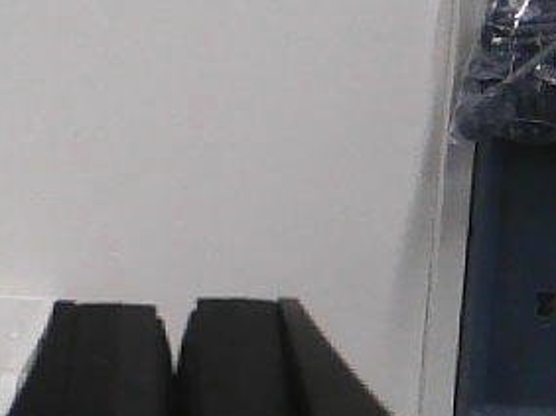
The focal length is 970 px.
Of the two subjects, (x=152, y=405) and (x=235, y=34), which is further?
(x=235, y=34)

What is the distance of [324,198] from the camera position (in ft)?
2.741

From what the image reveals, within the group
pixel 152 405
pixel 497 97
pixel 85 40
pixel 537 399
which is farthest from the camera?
pixel 537 399

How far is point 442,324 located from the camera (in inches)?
33.55

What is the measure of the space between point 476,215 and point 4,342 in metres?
0.404

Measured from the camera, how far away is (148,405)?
92 millimetres

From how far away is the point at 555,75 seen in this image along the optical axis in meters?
0.731

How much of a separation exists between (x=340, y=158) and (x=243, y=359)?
28.83 inches

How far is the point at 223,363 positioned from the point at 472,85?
0.665 meters

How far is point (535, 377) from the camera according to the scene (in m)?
0.847

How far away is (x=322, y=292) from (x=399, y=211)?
94 millimetres

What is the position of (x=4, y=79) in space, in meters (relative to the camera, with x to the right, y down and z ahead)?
(-0.226, -0.106, 0.792)

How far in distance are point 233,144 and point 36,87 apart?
0.172 meters

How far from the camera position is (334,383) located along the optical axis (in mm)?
99

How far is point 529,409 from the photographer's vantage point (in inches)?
33.27

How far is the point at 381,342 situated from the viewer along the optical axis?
2.833 ft

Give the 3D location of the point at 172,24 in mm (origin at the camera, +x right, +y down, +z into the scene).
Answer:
(-86, -151, 796)

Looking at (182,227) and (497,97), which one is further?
(182,227)

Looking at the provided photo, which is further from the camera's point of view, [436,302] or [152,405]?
[436,302]

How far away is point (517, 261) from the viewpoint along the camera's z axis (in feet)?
2.709

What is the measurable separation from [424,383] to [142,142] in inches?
12.27

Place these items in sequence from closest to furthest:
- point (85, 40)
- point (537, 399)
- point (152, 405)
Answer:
point (152, 405)
point (85, 40)
point (537, 399)

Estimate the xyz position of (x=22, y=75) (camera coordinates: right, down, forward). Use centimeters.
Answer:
(-21.1, -10.9, 79.3)
